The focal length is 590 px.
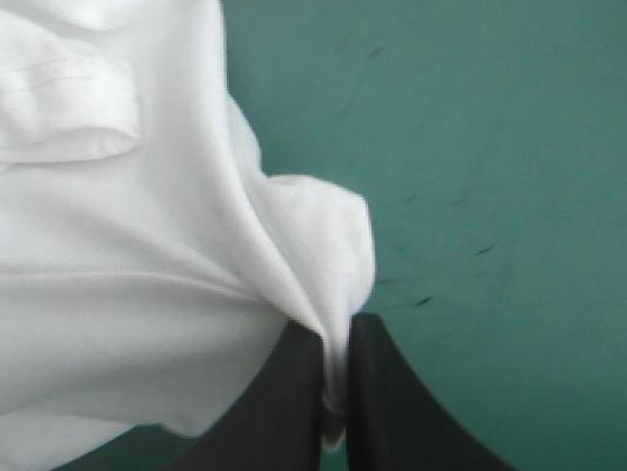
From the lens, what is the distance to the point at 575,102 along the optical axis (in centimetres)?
24.5

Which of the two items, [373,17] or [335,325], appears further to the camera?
[373,17]

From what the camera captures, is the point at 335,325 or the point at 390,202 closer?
the point at 335,325

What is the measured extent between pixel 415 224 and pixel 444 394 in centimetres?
7.6

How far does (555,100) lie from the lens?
24.3 centimetres

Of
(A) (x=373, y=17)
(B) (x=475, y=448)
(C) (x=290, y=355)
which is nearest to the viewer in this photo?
(B) (x=475, y=448)

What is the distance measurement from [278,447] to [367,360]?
0.03m

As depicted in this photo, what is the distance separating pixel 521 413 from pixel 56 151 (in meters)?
0.22

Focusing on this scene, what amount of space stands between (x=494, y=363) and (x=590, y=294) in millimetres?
53

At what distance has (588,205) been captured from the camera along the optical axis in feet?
0.83

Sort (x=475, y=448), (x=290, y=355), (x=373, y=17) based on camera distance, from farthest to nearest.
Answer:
(x=373, y=17), (x=290, y=355), (x=475, y=448)

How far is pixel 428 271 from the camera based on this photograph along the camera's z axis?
250 mm

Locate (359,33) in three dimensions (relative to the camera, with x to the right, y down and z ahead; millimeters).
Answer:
(18, -80, 230)

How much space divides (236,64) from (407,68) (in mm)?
69

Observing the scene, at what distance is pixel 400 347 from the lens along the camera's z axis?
9.95 inches

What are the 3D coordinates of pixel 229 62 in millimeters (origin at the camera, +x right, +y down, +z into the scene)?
(-33, -67, 226)

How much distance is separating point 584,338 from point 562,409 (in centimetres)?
3.4

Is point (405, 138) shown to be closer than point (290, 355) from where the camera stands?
No

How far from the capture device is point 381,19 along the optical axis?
22.9 cm

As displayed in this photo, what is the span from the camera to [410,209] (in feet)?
0.80

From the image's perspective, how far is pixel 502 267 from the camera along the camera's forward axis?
0.836ft

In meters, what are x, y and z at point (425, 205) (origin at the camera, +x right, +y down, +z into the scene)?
(0.047, -0.013, 0.245)

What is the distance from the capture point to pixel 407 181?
24.2 cm
